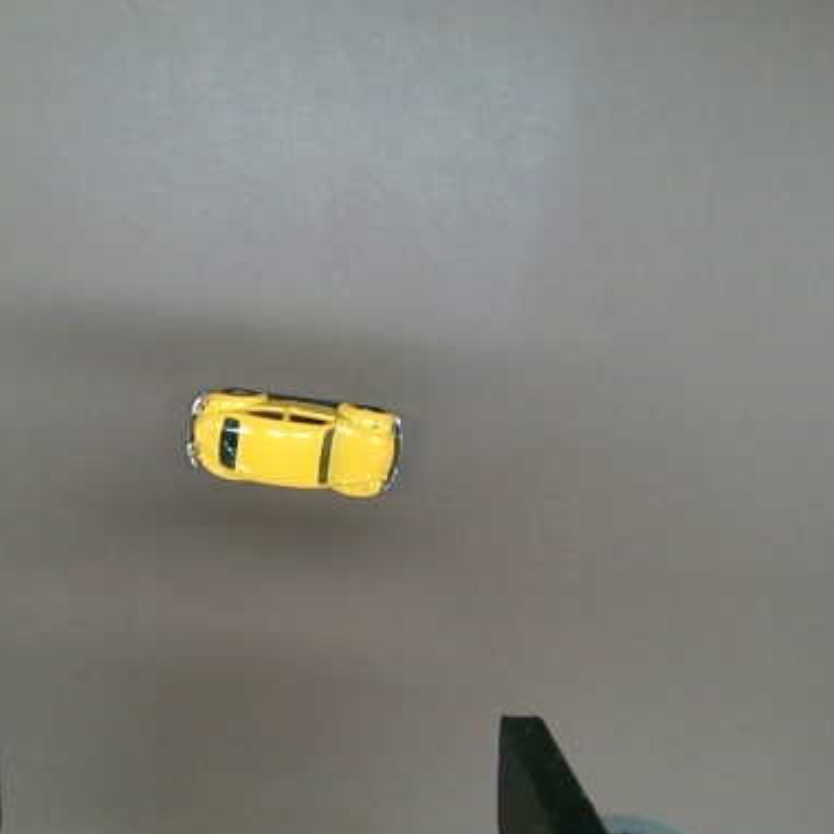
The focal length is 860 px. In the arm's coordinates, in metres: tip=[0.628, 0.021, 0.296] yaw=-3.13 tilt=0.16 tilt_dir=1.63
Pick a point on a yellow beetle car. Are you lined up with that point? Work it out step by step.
Yellow beetle car: pixel (280, 441)
Going straight down, the gripper lands at: (279, 393)
Gap right in the picture: about 0.000 m
Gap up in the picture: about -0.017 m
Picture right, in the arm's axes = (cos(yaw), sin(yaw)) = (cos(-3.13), sin(-3.13)) = (-1.000, -0.012)
Picture up, in the arm's axes = (-sin(yaw), cos(yaw)) = (0.012, -1.000)
Move = gap right * picture right + gap up * picture up = 0.000 * (-1.000, -0.012) + (-0.017) * (0.012, -1.000) = (0.000, 0.017) m
Goal = tip + move = (0.628, 0.021) + (0.000, 0.017) = (0.628, 0.038) m
Distance to move = sqrt(0.000^2 + 0.017^2) = 0.017 m
Lined up (within 0.02 m)? 0.017 < 0.02, so yes
